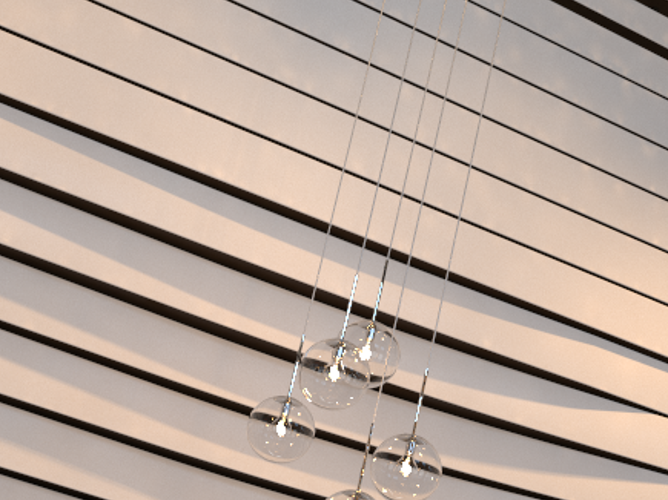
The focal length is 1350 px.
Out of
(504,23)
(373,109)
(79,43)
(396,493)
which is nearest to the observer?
(396,493)

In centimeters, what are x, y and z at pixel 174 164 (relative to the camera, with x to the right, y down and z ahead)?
(-44, -23, 387)

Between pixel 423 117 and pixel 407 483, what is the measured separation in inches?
58.6

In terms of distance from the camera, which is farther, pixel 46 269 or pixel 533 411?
pixel 533 411

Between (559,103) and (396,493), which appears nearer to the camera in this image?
(396,493)

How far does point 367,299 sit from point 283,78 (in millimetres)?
691

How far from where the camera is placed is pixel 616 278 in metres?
4.38

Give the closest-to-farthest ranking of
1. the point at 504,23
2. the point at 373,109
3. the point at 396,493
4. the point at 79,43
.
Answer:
the point at 396,493, the point at 79,43, the point at 373,109, the point at 504,23

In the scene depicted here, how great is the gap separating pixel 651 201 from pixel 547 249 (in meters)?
0.47

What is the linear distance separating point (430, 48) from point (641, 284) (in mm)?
1032

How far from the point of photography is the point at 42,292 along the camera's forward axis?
3.78m

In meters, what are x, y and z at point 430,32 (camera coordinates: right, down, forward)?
(0.31, -0.67, 4.30)

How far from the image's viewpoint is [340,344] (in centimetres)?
312

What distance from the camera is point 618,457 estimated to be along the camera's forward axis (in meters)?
4.34

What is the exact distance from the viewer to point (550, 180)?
4.36 metres

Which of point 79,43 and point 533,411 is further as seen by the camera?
point 533,411

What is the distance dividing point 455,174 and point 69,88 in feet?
3.91

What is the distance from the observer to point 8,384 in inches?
147

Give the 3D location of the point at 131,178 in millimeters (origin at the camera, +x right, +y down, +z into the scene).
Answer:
(-555, -192, 3820)

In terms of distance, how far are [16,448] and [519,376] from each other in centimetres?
155

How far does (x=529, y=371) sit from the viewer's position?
4.30 m

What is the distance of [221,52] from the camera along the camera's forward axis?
157 inches

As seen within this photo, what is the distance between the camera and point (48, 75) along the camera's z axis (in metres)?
3.75
